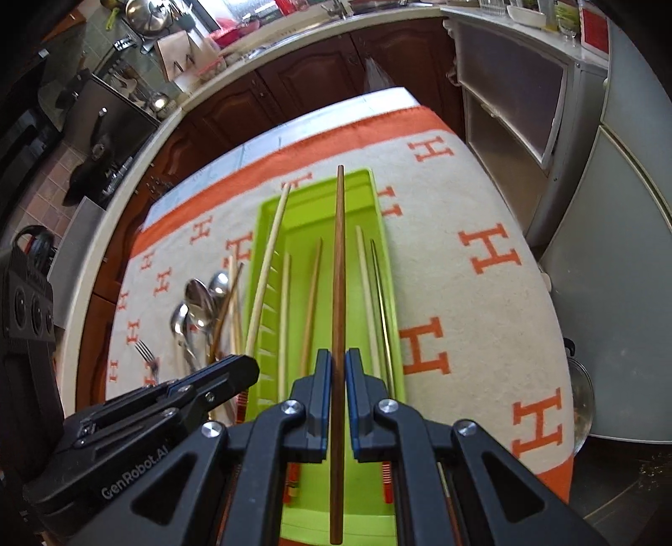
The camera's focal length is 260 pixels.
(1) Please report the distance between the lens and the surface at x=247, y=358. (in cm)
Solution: 13.9
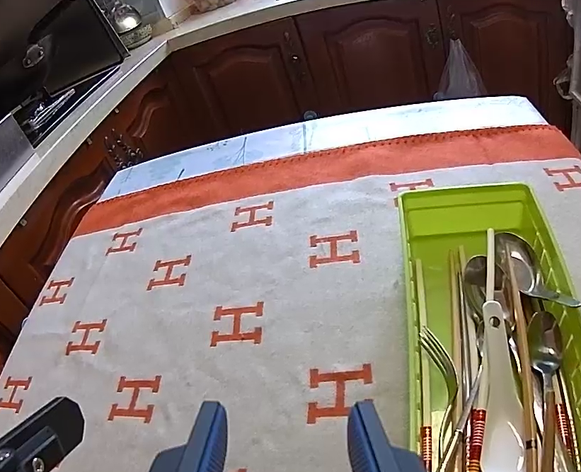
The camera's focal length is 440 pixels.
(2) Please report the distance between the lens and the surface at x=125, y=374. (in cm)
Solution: 35.3
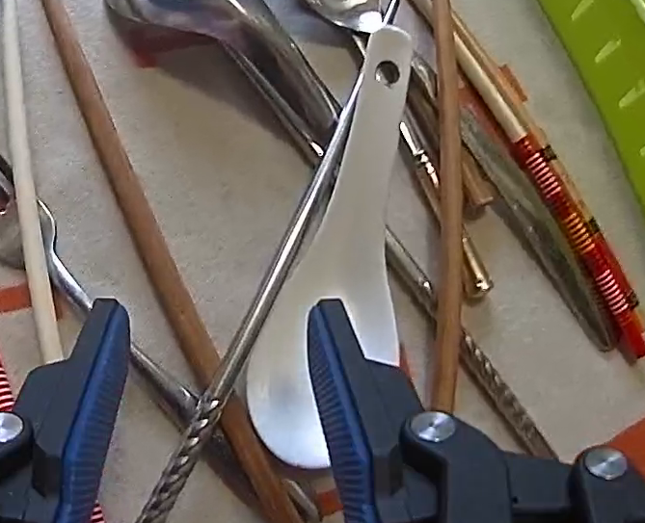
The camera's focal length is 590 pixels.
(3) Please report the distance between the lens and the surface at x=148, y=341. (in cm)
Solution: 15.7
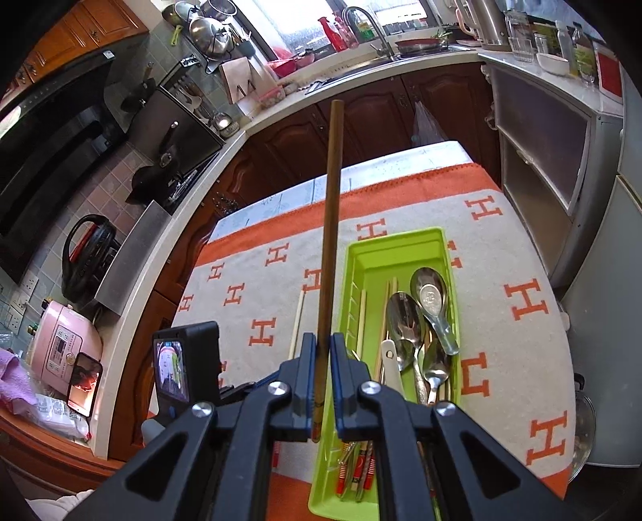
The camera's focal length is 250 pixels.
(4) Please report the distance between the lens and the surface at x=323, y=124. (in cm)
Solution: 89.8
